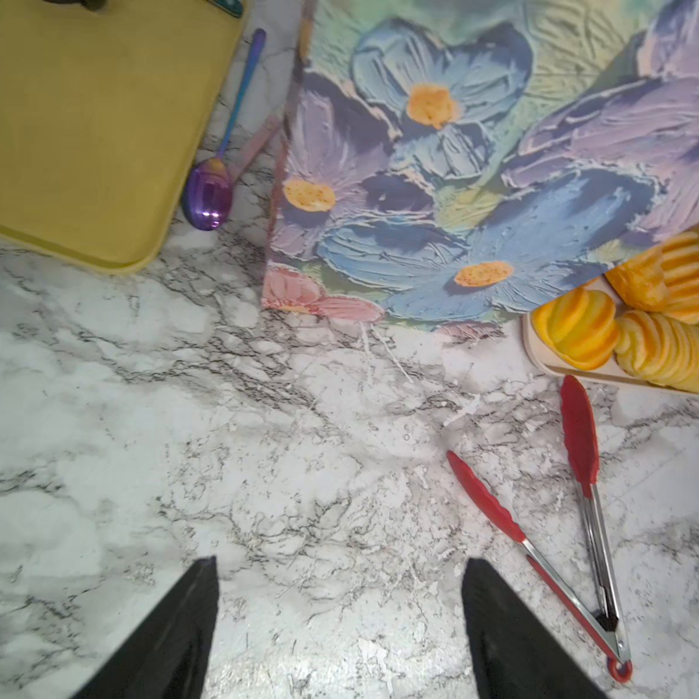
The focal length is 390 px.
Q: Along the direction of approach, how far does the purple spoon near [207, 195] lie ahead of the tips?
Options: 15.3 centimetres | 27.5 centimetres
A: 27.5 centimetres
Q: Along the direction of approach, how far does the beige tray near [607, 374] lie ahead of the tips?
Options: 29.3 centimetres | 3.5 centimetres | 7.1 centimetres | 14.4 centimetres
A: 29.3 centimetres
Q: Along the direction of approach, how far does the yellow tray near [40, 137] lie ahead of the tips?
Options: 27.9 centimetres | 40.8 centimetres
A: 27.9 centimetres
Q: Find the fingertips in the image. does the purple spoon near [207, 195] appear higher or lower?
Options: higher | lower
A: higher
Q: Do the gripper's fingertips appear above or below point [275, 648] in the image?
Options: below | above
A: above
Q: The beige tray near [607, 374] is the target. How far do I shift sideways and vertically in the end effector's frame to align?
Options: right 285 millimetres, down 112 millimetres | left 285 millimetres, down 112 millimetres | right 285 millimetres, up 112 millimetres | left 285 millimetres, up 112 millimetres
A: right 285 millimetres, down 112 millimetres
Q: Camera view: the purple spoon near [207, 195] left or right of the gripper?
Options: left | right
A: left
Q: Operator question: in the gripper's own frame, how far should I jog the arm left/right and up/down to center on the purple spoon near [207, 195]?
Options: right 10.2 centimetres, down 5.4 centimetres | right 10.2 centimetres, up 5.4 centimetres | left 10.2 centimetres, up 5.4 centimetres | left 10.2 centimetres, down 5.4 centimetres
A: left 10.2 centimetres, up 5.4 centimetres
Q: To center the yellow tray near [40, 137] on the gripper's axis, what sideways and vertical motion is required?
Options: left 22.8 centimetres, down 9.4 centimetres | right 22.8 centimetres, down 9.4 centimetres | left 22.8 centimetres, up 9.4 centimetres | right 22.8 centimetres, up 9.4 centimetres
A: left 22.8 centimetres, up 9.4 centimetres
